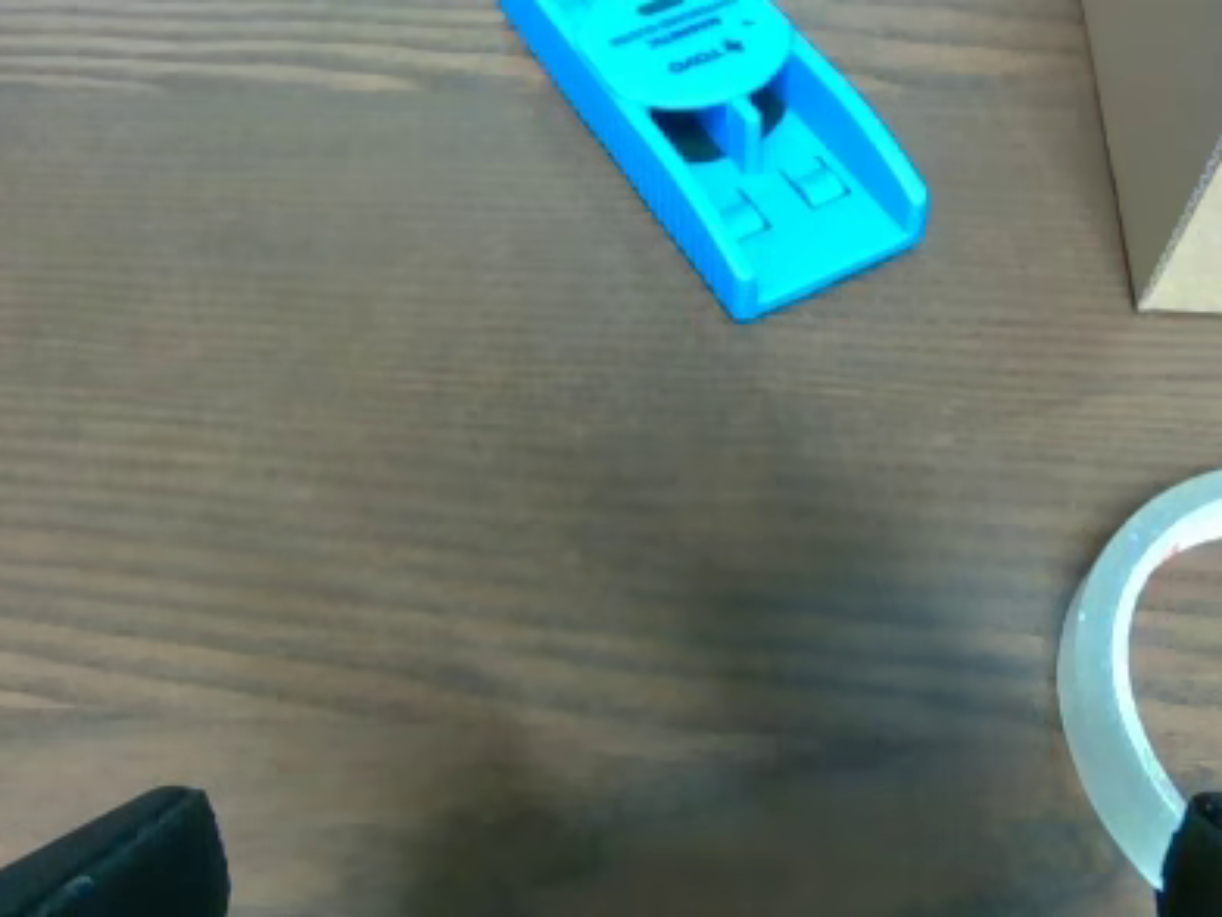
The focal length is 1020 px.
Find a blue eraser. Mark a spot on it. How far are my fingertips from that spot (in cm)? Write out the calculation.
Where the fingertips would meet: pixel (673, 846), depth ≈ 9.5 cm
Blue eraser: pixel (762, 160), depth ≈ 24.6 cm
Forward = object depth - fingertip depth = 24.6 - 9.5 = 15.1 cm
Right of the fingertips ≈ 2.0 cm
Down from the fingertips ≈ -11.3 cm
Total distance = √(forward² + right² + down²) = √(15.1² + 2.0² + (-11.3)²) = 19.0 cm
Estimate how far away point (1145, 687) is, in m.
0.187
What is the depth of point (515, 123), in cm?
27.2
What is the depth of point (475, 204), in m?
0.257
